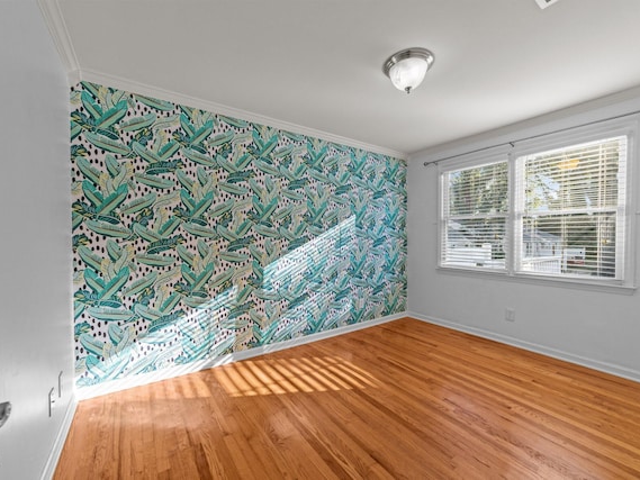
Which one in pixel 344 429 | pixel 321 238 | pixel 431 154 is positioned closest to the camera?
pixel 344 429

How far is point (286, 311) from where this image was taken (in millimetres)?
3248

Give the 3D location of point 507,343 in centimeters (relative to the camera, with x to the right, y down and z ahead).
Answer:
(218, 120, 335)

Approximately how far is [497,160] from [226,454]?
3890 mm

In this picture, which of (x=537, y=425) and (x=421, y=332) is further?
(x=421, y=332)

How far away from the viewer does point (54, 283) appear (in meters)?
1.66

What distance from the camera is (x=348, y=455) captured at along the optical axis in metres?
1.66

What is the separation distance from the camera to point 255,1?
61.6 inches

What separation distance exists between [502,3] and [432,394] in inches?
104

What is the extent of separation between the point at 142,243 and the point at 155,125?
1.01 m

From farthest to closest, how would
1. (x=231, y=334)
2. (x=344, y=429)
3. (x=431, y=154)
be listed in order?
(x=431, y=154) → (x=231, y=334) → (x=344, y=429)

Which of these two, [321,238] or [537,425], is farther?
[321,238]

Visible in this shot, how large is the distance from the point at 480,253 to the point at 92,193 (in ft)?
13.5

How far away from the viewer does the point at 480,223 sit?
369cm

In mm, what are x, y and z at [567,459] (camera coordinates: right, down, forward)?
(1396, 1238, 1633)

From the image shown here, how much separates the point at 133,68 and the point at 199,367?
2.57 m

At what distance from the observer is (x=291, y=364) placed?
2832 millimetres

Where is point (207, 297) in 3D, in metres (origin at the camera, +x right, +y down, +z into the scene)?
(-1.07, 0.54, 2.71)

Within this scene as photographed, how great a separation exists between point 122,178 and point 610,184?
169 inches

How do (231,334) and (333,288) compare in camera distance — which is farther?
(333,288)

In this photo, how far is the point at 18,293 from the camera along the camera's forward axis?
1.17 m

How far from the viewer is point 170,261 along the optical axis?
99.2 inches

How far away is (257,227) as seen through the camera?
300cm
